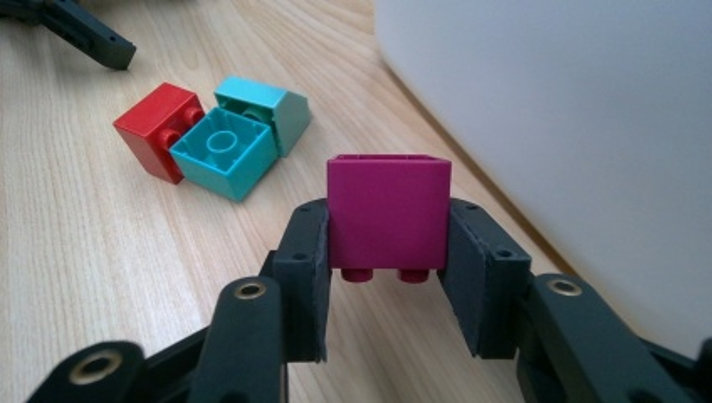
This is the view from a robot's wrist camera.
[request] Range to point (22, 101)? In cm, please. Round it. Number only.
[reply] 21
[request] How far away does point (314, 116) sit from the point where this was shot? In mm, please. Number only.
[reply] 198
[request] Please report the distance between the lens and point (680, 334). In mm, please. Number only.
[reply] 105
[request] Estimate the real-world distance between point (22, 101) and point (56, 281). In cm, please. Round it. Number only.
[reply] 13
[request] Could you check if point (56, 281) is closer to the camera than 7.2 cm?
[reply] no
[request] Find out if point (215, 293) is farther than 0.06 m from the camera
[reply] yes
